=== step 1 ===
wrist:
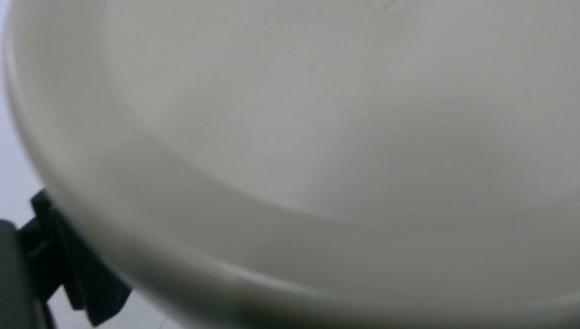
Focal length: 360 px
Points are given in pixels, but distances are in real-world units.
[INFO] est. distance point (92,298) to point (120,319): 11 cm
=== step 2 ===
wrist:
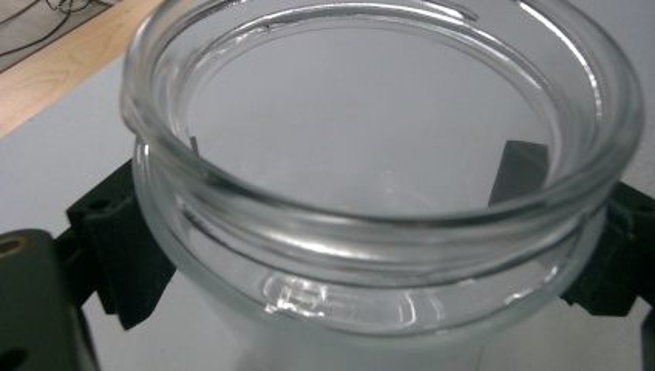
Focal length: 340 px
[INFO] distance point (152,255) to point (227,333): 8 cm
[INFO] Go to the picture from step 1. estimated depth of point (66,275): 8 cm
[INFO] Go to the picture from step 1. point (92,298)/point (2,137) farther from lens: Point (2,137)
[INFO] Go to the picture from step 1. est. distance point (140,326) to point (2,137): 15 cm
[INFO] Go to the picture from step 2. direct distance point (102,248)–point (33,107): 25 cm
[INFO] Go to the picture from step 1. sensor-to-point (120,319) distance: 17 cm
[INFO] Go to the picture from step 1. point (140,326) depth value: 17 cm
